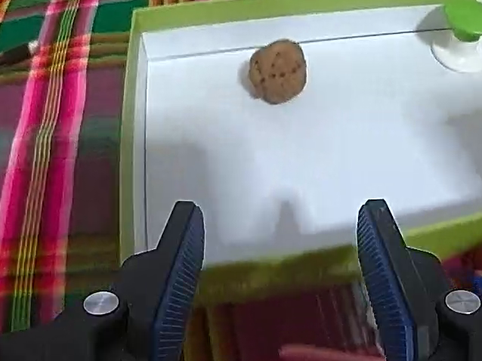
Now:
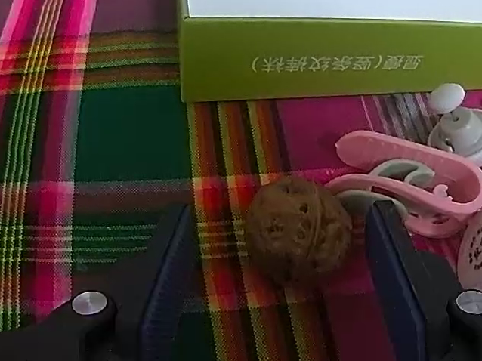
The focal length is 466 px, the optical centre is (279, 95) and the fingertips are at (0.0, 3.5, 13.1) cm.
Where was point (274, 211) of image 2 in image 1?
out of view
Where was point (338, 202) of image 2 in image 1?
out of view
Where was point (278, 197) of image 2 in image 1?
out of view
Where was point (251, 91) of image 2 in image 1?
[209, 299]
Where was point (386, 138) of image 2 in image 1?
[324, 351]
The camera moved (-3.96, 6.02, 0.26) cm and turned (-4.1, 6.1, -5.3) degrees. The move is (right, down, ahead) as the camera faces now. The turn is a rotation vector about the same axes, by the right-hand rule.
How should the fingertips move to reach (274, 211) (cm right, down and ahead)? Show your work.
Match in image 1: out of view, so can't triangulate
Depth ~ 10.9 cm
Right of the camera = (x - centre x) * depth / focal length = (274 - 279) * 10.9 / 466 = -0.1 cm
Down from the camera = (y - centre y) * depth / focal length = (211 - 95) * 10.9 / 466 = 2.7 cm
From the fingertips = (right, down, depth) - fingertips = (-0.1, 2.7, 10.9) - (0.0, 3.5, 13.1) = (-0.1, -0.8, -2.2) cm
Is that point where the fingertips would close? maybe
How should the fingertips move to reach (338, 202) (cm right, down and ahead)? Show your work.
Match in image 1: out of view, so can't triangulate
Depth ~ 11.8 cm
Right of the camera = (x - centre x) * depth / focal length = (338 - 279) * 11.8 / 466 = 1.5 cm
Down from the camera = (y - centre y) * depth / focal length = (202 - 95) * 11.8 / 466 = 2.7 cm
From the fingertips = (right, down, depth) - fingertips = (1.5, 2.7, 11.8) - (0.0, 3.5, 13.1) = (1.5, -0.8, -1.3) cm
Is that point where the fingertips would close? maybe
